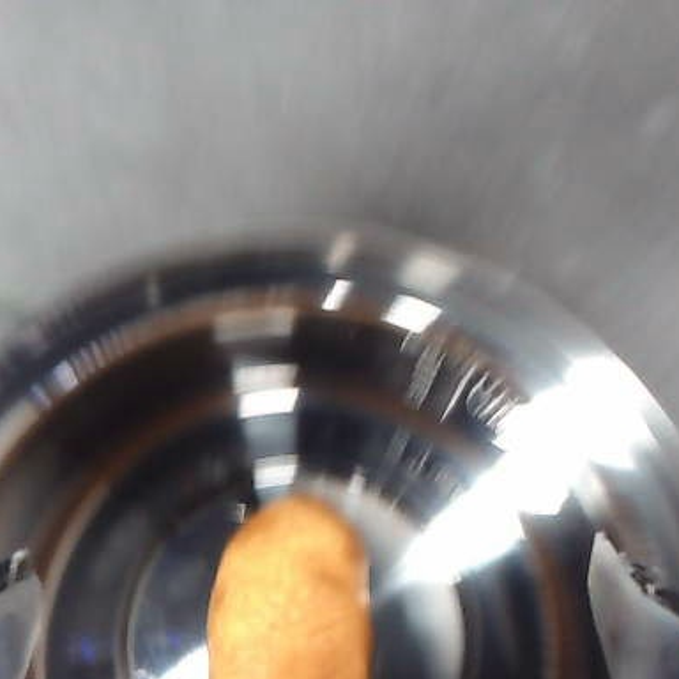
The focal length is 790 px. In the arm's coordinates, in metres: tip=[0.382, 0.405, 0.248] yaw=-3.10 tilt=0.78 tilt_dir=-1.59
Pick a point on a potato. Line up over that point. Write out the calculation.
Potato: at (289, 662)
Spot straight below the gripper: (293, 656)
Error right in the image: about -0.001 m
Error up in the image: about -0.001 m
Image right, in the arm's axes = (cos(yaw), sin(yaw)) = (cos(-3.10), sin(-3.10)) = (-0.999, -0.042)
Image up, in the arm's axes = (-sin(yaw), cos(yaw)) = (0.042, -0.999)
Move = error right * image right + error up * image up = -0.001 * (-0.999, -0.042) + (-0.001) * (0.042, -0.999) = (0.001, 0.001) m
Goal = tip + move = (0.382, 0.405) + (0.001, 0.001) = (0.383, 0.406) m
Length of the move = sqrt(0.001^2 + 0.001^2) = 0.001 m
Already lined up (within 0.02 m)? 0.001 < 0.02, so yes
